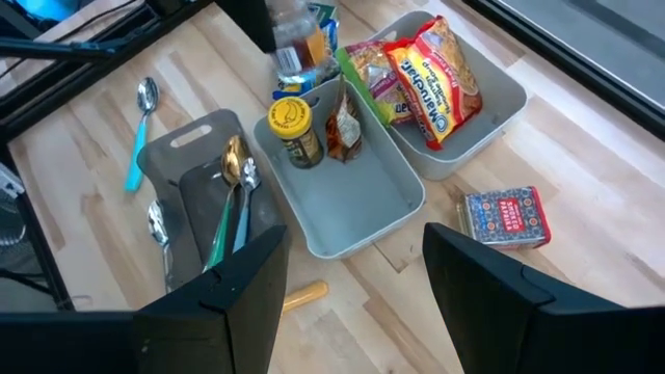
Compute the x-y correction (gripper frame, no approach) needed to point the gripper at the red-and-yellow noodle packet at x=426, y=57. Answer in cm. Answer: Right 10.1cm, up 5.5cm.
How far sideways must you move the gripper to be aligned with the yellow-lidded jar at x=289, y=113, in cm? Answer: Left 5.6cm.
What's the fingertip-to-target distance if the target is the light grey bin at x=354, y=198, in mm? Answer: 335mm.
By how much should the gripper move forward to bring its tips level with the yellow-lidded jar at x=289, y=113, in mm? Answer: 282mm.
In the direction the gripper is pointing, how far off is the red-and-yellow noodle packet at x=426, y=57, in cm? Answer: 32.7cm.
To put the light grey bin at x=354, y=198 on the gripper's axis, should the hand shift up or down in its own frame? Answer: Down.
